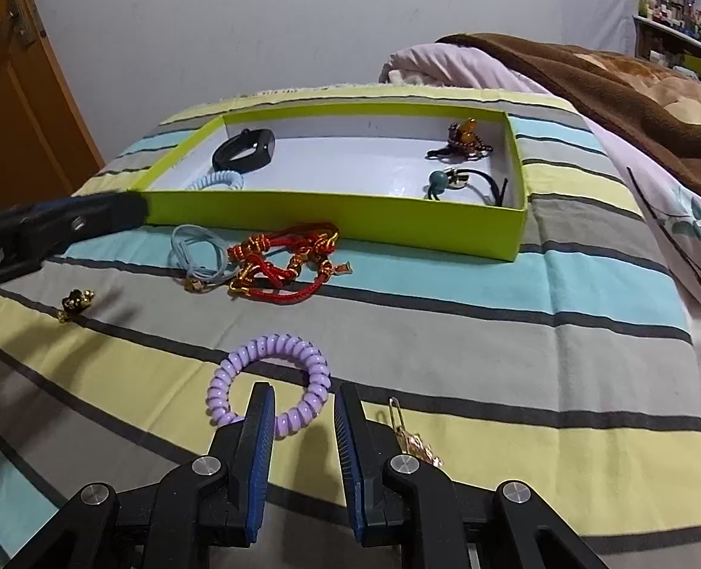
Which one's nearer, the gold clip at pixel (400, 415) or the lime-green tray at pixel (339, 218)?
The gold clip, I think.
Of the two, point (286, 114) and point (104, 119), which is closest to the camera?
Looks like point (286, 114).
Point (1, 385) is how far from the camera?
161 mm, roughly.
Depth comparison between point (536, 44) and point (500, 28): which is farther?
The farther one is point (500, 28).
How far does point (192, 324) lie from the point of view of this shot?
About 186 mm from the camera.
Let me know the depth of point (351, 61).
Close to 1204 mm.
